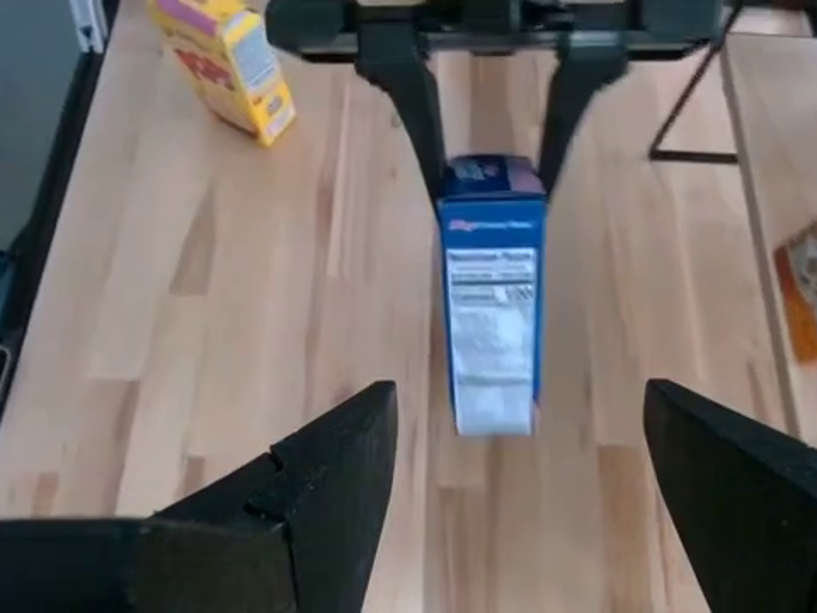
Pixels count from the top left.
jaws right of the yellow cereal box @ 213,28?
Answer:
Yes
Starting at the yellow cereal box @ 213,28 in the picture, would you move down or up to reach the blue cereal box @ 492,201?
Answer:
Down
If the blue cereal box @ 492,201 were pushed to the yellow cereal box @ 213,28, would it move closer to the viewer or farther from the viewer?
Answer:
Farther
quick one: does the blue cereal box @ 492,201 move right or left to get to the yellow cereal box @ 213,28?
Answer:
Left
